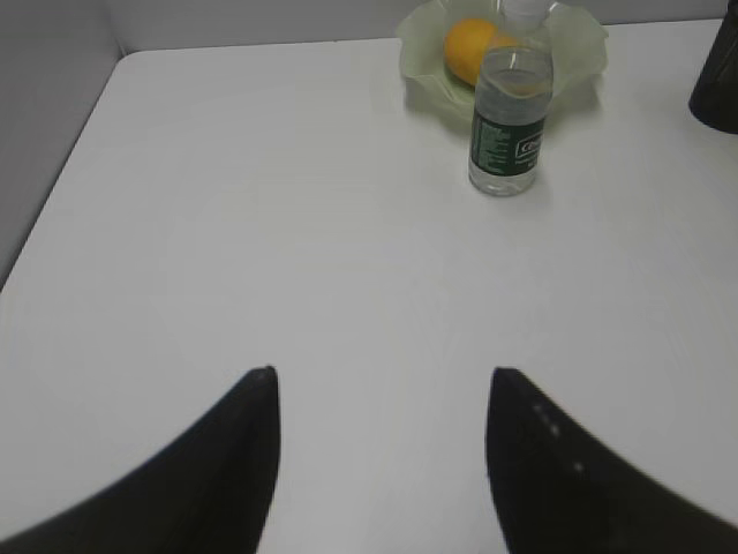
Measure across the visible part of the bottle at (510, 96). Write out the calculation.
Actual size: about 5.6 cm
Edges: (475, 93), (549, 100)
Size in the image = sqrt((549 - 475)^2 + (100 - 93)^2) = 74 px
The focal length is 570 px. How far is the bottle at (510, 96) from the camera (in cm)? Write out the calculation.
Depth = focal length * actual size / size in the image = 570 * 5.6 / 74 = 43.1 cm
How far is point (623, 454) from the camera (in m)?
0.345
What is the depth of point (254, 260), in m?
0.466
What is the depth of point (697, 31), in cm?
66.4
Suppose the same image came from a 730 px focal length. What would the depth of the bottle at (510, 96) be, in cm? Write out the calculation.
Depth = focal length * actual size / size in the image = 730 * 5.6 / 74 = 55.2 cm
